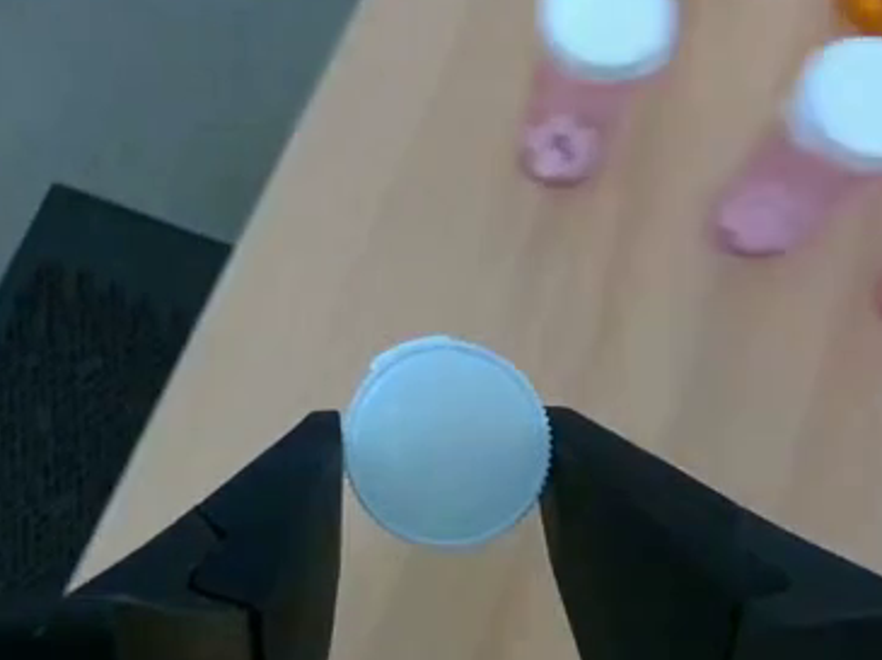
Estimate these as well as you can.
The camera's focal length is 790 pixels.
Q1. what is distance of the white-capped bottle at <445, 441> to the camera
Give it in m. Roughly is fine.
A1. approximately 0.10 m

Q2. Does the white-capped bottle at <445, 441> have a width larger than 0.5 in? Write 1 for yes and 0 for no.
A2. 1

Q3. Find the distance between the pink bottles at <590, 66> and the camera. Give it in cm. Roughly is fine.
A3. approximately 16 cm

